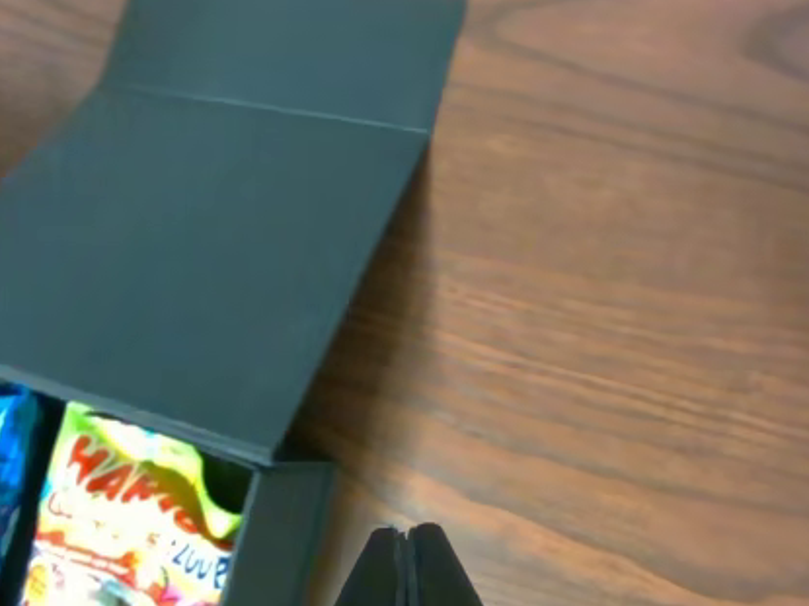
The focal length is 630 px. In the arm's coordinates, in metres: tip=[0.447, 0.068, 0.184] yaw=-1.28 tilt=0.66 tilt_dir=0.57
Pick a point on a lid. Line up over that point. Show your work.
Lid: at (137, 285)
Going straight down, the gripper lands at: (491, 506)
Offset right in the picture ≈ -0.144 m
Offset up in the picture ≈ 0.093 m
Picture right, in the arm's axes = (cos(yaw), sin(yaw)) = (cos(-1.28), sin(-1.28)) = (0.287, -0.958)
Picture up, in the arm's axes = (-sin(yaw), cos(yaw)) = (0.958, 0.287)
Move = offset right · picture right + offset up · picture up = -0.144 · (0.287, -0.958) + 0.093 · (0.958, 0.287) = (0.048, 0.165) m
Target = tip + move = (0.447, 0.068) + (0.048, 0.165) = (0.495, 0.233) m
Distance to move = √(0.048² + 0.165²) = 0.172 m
Lined up already (within 0.02 m)? 0.172 ≥ 0.02, so no
